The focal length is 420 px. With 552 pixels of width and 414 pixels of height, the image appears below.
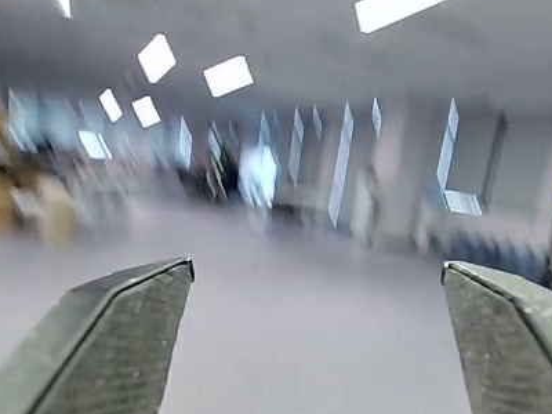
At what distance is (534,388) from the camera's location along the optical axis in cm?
5.5

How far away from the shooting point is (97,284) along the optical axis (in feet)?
0.25

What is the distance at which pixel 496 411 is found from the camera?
0.211ft

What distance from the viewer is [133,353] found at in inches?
2.97

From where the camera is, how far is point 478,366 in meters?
0.07

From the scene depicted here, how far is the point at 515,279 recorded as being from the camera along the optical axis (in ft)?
0.23

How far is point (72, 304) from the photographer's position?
72mm

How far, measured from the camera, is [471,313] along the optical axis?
0.250 feet
